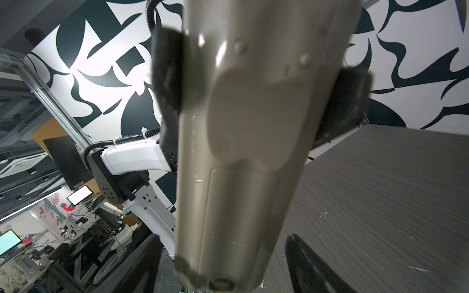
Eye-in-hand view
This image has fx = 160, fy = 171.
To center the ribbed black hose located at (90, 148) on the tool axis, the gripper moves 29.6 cm to the left and 7.8 cm down.
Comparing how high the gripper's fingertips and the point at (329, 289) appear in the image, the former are higher.
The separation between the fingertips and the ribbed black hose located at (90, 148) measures 40.9 cm.
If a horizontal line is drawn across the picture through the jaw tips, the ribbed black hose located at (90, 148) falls above it.
